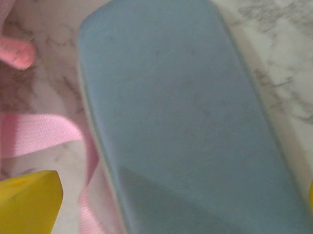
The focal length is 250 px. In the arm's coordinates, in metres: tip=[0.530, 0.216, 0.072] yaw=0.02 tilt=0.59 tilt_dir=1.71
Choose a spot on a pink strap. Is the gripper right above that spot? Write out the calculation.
Pink strap: pixel (36, 137)
Spot straight below the gripper: (189, 175)
Gap right in the image ≈ -0.092 m
Gap up in the image ≈ 0.015 m
Image right, in the arm's axes = (cos(yaw), sin(yaw)) = (cos(0.02), sin(0.02)) = (1.000, 0.020)
Image up, in the arm's axes = (-sin(yaw), cos(yaw)) = (-0.020, 1.000)
Move = gap right · image right + gap up · image up = -0.092 · (1.000, 0.020) + 0.015 · (-0.020, 1.000) = (-0.092, 0.013) m
New position = tip + move = (0.530, 0.216) + (-0.092, 0.013) = (0.438, 0.229) m
Distance to move = √((-0.092)² + 0.013²) = 0.093 m
Lined up (within 0.02 m)? 0.093 ≥ 0.02, so no
